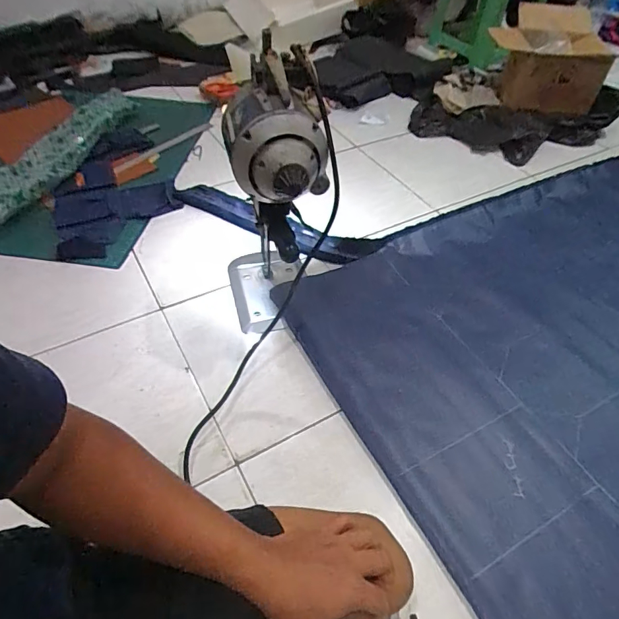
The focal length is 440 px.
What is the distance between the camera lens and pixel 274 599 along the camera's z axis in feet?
1.236

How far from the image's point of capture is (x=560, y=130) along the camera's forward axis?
1.504 meters

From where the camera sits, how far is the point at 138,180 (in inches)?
51.04

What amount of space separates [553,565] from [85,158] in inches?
57.35

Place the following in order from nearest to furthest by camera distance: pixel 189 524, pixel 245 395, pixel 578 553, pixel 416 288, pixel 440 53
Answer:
pixel 189 524
pixel 578 553
pixel 245 395
pixel 416 288
pixel 440 53

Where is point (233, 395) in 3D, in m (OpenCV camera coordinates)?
(-0.143, 0.162, 0.831)

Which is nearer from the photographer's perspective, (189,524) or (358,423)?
(189,524)

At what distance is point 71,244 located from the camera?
3.558ft

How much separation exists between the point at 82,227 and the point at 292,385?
700mm

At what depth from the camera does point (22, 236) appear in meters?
1.058

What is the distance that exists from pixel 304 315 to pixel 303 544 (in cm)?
56.7

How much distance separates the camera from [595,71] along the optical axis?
4.817 ft

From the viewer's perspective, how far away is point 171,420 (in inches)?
31.55

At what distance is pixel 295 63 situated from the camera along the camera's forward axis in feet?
2.167

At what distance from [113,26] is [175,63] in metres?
0.263

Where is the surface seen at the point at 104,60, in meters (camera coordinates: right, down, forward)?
(-0.791, -0.962, 1.707)

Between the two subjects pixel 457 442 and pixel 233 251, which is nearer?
pixel 457 442

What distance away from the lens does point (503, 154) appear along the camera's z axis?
148.3cm

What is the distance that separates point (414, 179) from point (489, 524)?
1.092m

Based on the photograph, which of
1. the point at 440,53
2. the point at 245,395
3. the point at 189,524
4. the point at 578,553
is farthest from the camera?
the point at 440,53

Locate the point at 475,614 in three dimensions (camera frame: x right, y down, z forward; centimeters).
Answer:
(23.7, 43.5, 63.2)

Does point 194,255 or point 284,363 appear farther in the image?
point 194,255

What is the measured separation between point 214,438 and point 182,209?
2.216ft
